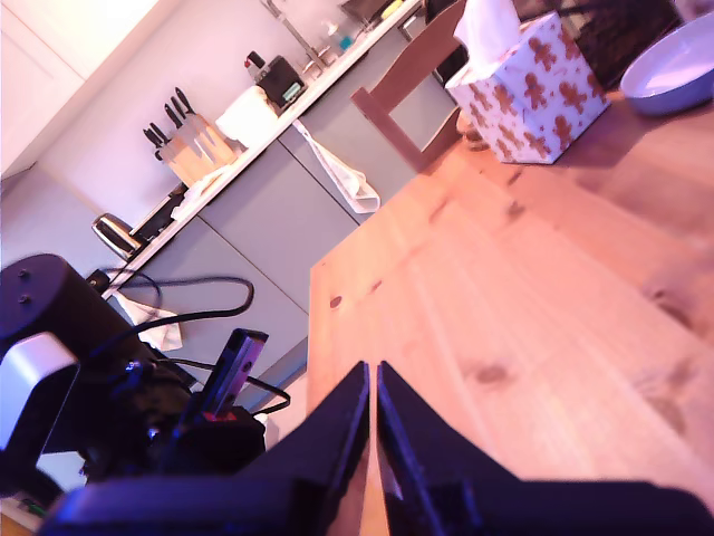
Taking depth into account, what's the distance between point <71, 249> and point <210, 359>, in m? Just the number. 0.93
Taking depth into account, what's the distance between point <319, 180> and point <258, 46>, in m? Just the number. 0.77
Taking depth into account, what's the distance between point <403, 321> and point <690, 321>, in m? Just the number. 0.29
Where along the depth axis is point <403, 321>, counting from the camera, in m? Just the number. 0.55
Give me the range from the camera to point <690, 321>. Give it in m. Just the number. 0.31
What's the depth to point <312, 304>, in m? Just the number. 0.79
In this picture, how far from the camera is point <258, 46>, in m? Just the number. 2.35
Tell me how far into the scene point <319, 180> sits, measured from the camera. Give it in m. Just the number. 2.11
